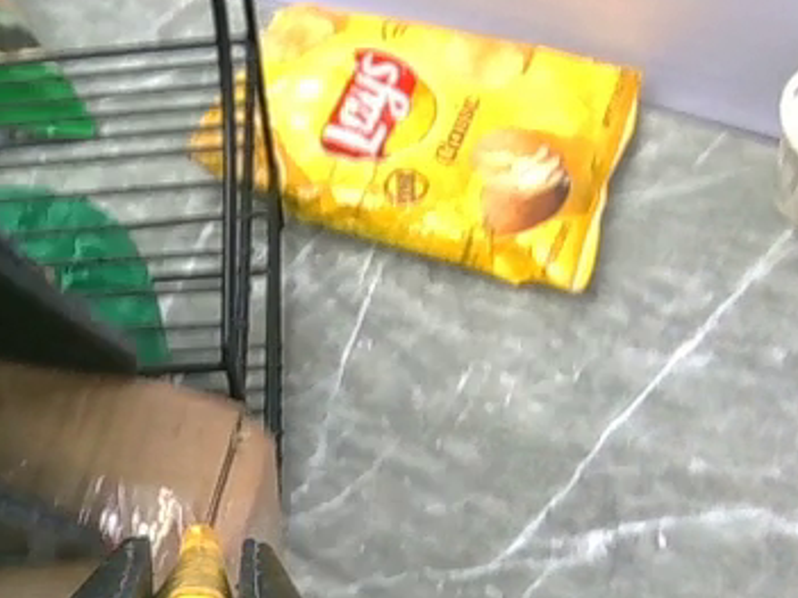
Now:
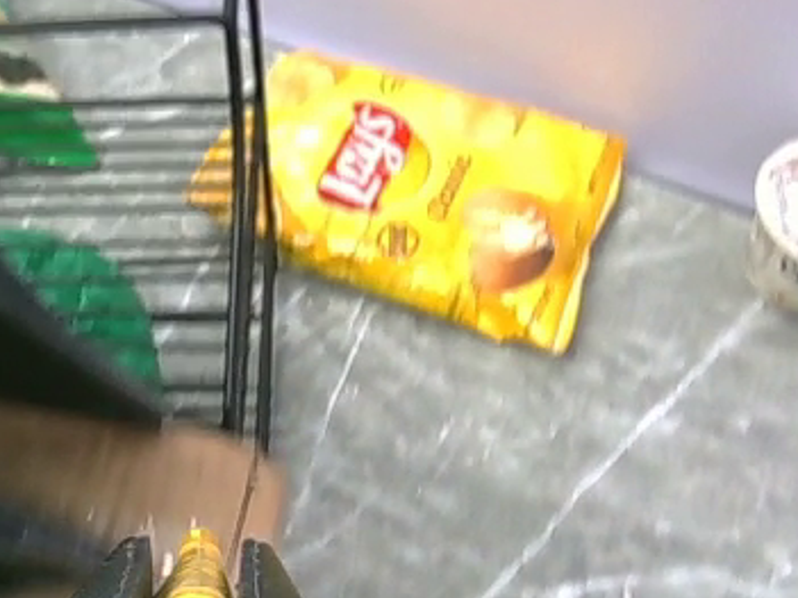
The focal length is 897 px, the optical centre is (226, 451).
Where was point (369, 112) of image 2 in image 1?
[371, 60]
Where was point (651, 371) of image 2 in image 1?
[677, 307]
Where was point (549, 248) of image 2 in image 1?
[563, 186]
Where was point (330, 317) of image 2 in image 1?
[340, 270]
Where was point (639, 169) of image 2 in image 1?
[657, 103]
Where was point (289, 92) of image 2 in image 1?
[288, 45]
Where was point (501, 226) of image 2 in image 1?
[513, 166]
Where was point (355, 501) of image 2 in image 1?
[373, 455]
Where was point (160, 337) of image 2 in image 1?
[165, 298]
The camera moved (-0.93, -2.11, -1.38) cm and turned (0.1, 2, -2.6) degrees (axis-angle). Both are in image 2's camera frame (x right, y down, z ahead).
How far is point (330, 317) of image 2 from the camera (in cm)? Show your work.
Same point in image 1: (340, 270)
Lens distortion: small
Corrected for the turn = (340, 270) rotated by (-0.1, -2, 2.6) degrees = (316, 277)
Shift in y = 277 - 317 = -40 px
Pixels from centre = 277 - 451 = -174 px
Depth = (focal length * move down - pixels from centre * move ahead) / shift = (897 * (-2.11) - (-174) * (-1.38)) / (-40) = (-1892.67 - 240.12) / (-40) = -2132.79 / (-40) = 53.3 cm
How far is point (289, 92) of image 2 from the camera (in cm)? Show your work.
Same point in image 1: (288, 45)
Lens distortion: small
Corrected for the turn = (288, 45) rotated by (-0.1, -2, 2.6) degrees = (275, 50)
Shift in y = 50 - 92 = -42 px
Pixels from centre = 50 - 451 = -401 px
Depth = (focal length * move down - pixels from centre * move ahead) / shift = (897 * (-2.11) - (-401) * (-1.38)) / (-42) = (-1892.67 - 553.38) / (-42) = -2446.05 / (-42) = 58.2 cm
